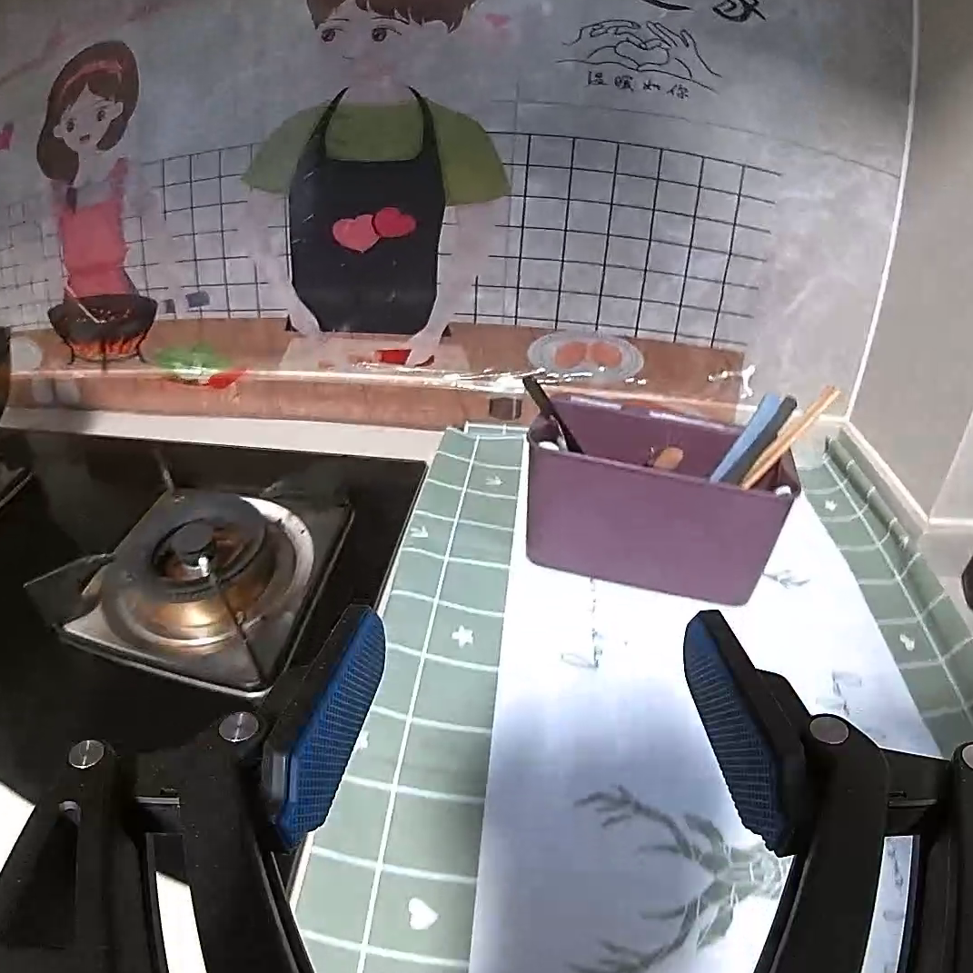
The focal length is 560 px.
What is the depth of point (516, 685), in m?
0.33
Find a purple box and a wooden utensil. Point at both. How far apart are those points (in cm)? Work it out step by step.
Purple box: pixel (602, 515), depth ≈ 38.6 cm
Wooden utensil: pixel (789, 433), depth ≈ 39.4 cm
Gap across the image ≈ 15.9 cm
Depth gap = 39.4 − 38.6 = 0.8 cm
Total distance = √(gap across the image² + depth gap²) = √(15.9² + 0.8²) = 15.9 cm
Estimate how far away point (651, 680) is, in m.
0.34
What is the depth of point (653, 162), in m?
0.46
